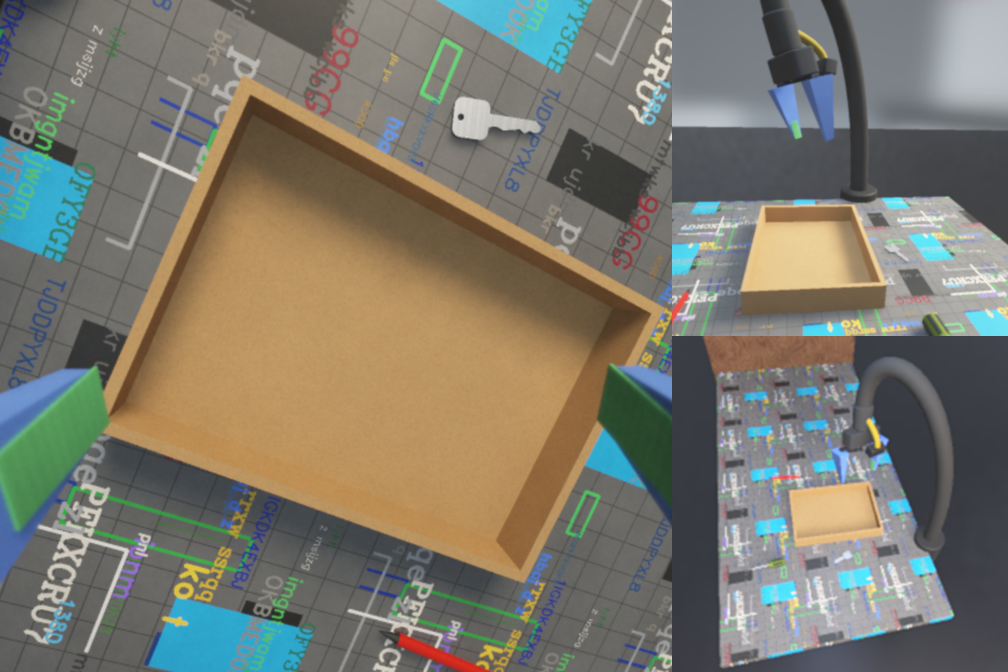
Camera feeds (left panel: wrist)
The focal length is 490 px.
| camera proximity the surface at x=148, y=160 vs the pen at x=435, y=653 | the surface at x=148, y=160 |
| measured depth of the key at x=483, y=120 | 28.0 centimetres |
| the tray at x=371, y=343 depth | 29.2 centimetres |
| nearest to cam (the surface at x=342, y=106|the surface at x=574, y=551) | the surface at x=342, y=106 |
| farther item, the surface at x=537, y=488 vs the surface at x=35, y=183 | the surface at x=537, y=488 |
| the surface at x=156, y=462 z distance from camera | 28.9 centimetres |
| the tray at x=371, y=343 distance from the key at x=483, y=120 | 14.4 centimetres |
